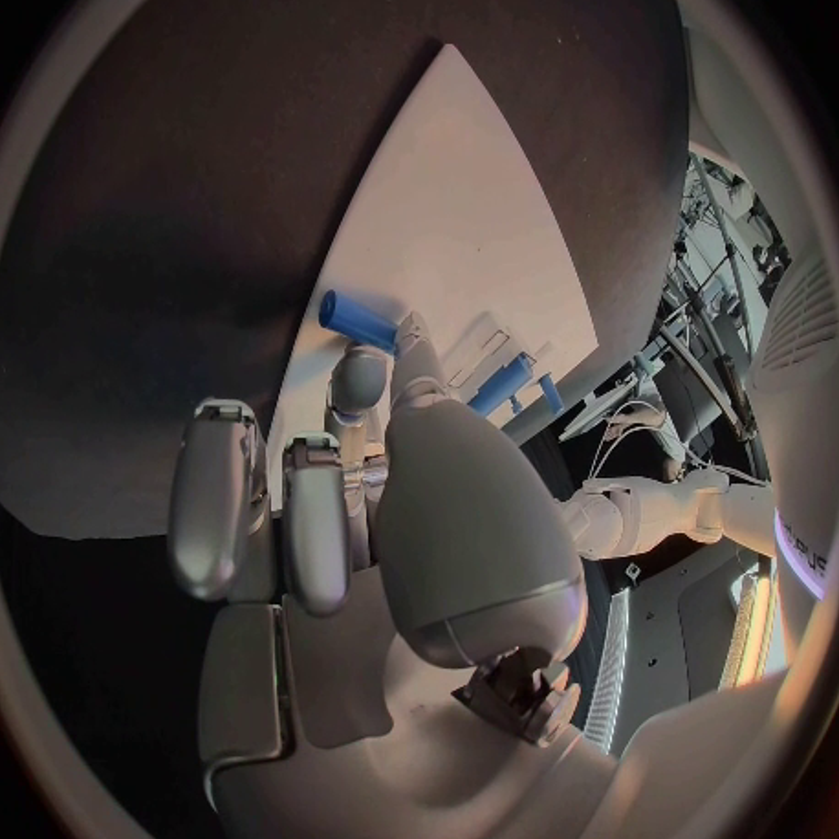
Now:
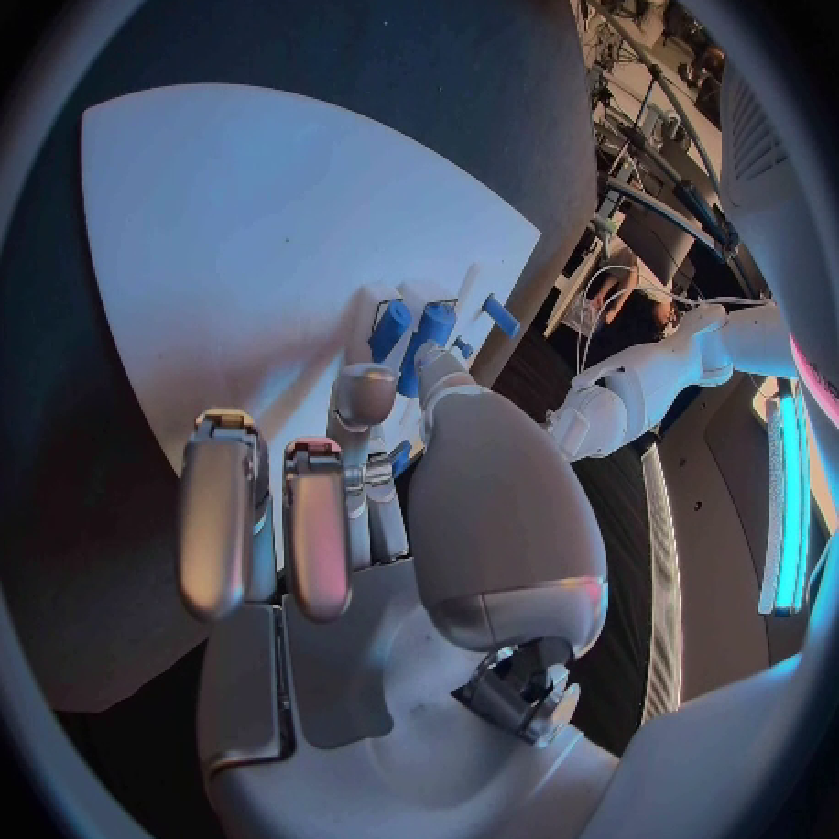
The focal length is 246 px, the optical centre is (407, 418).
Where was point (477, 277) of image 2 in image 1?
[548, 353]
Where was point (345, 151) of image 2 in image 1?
[531, 221]
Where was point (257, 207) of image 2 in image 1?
[478, 216]
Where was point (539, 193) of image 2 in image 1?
[609, 313]
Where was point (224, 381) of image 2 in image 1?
[384, 308]
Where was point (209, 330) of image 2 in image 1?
[405, 265]
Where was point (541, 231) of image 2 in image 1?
[598, 344]
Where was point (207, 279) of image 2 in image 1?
[430, 232]
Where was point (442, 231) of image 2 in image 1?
[545, 306]
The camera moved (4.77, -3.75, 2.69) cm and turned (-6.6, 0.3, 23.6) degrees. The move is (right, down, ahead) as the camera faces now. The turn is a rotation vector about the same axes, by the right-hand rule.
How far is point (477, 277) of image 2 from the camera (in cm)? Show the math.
Match in image 1: (548, 353)
Lens distortion: too large to triangulate
Depth by eye ≈ 20.4 cm
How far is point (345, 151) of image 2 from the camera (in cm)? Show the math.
Match in image 1: (531, 221)
Lens distortion: too large to triangulate
Depth by eye ≈ 7.0 cm
